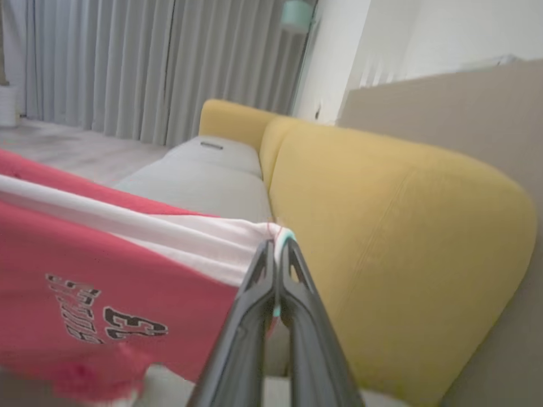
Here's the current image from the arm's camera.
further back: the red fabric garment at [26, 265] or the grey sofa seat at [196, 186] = The grey sofa seat
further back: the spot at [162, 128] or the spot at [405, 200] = The spot at [162, 128]
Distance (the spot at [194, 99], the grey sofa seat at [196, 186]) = 9.1 feet
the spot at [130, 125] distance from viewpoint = 11.2 feet
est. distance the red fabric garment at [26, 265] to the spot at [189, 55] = 12.0 feet
